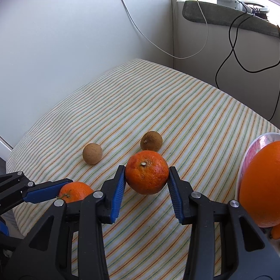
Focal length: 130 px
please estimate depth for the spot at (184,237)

9.9 cm from the camera.

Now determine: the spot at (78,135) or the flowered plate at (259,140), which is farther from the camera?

It would be the spot at (78,135).

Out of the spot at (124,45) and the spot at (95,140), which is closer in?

It looks like the spot at (95,140) is nearer.

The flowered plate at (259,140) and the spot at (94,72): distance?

I'd say 35.2 cm.

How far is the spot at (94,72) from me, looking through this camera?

Estimated at 28.5 cm.

